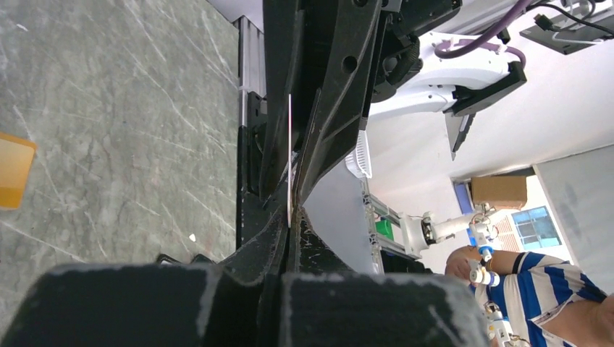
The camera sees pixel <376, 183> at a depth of 236.6 cm.
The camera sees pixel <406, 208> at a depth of 256.2 cm.
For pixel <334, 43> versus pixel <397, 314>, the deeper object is pixel <334, 43>.
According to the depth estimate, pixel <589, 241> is 223.8 cm from the camera.
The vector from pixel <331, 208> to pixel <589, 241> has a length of 252.8 cm.
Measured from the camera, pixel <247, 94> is 56.9 cm away.
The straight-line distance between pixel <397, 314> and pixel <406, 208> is 267.1 cm.
